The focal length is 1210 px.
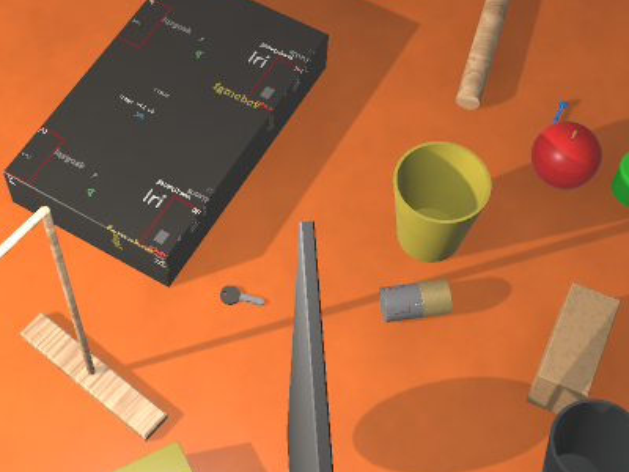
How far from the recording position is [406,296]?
1131mm

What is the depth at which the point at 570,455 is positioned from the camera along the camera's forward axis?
3.586 feet

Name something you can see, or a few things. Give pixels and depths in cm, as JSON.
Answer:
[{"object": "cup", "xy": [437, 195], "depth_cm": 119.7}]

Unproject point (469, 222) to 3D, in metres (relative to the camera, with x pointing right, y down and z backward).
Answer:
(0.139, -0.012, -1.115)

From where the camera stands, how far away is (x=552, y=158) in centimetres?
119.1

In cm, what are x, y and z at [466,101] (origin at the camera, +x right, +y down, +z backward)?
(15.6, -13.9, -126.8)

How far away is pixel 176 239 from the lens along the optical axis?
112.3 centimetres

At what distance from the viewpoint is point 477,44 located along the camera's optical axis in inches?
50.90

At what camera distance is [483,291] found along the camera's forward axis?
3.852ft

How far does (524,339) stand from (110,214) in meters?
0.40

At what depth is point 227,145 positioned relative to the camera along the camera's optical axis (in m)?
1.18

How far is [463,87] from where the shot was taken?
126.6 cm
